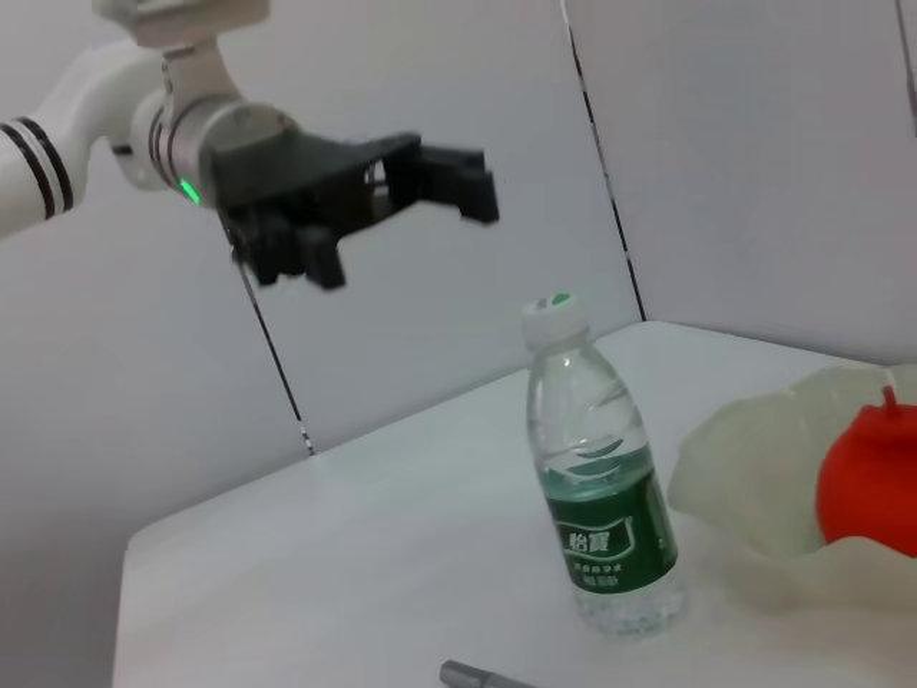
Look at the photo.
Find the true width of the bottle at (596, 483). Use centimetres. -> 5.8 cm.
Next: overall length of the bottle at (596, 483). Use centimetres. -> 18.1 cm.
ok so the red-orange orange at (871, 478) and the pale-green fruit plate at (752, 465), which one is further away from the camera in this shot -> The pale-green fruit plate.
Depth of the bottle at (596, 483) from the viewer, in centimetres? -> 42.6 cm.
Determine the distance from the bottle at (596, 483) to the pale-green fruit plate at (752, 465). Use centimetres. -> 14.4 cm.
